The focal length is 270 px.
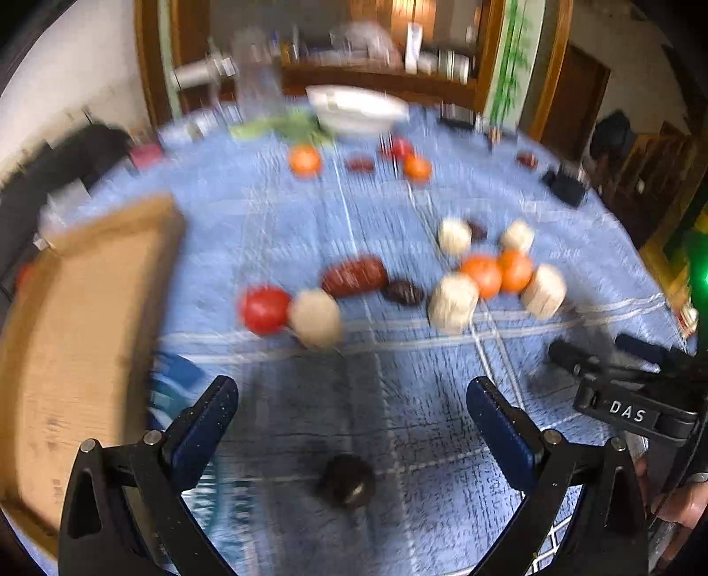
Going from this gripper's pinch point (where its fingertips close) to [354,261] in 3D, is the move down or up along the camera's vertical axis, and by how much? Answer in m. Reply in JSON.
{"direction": "up", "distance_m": 0.058}

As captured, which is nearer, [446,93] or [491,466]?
[491,466]

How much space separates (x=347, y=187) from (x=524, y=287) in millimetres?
188

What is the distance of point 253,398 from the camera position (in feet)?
0.433

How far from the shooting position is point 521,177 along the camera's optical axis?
13.05 inches

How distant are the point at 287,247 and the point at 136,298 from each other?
0.116 meters

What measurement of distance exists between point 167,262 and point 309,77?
0.879 meters

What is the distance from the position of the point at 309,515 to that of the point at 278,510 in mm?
15

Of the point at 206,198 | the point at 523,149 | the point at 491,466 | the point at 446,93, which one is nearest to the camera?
the point at 491,466

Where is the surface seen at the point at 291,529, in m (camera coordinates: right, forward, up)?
(-0.029, 0.092, -0.109)

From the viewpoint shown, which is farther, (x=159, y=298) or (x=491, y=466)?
(x=159, y=298)

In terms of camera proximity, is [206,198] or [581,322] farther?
[206,198]

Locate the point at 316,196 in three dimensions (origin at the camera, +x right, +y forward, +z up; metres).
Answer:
(-0.035, 0.245, 0.097)

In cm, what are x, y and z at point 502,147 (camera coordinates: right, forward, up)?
(29.1, 41.1, 29.3)

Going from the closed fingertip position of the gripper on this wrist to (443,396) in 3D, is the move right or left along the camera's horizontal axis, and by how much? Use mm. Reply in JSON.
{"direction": "right", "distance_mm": 51}

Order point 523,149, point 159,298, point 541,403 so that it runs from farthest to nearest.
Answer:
1. point 523,149
2. point 159,298
3. point 541,403

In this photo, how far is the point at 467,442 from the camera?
12.3 cm

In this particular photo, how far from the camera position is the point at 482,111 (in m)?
0.711

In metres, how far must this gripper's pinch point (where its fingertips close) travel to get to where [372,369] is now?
0.020

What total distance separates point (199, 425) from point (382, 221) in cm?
20.3

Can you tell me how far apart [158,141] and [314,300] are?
403mm

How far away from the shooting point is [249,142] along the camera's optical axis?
33.3cm

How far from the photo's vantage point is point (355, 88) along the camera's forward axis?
0.709m

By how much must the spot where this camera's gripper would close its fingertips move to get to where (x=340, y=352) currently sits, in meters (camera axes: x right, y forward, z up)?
(-0.007, 0.022, 0.004)

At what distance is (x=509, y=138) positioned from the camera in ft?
1.472

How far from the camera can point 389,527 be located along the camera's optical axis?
95 mm

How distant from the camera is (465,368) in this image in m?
0.150
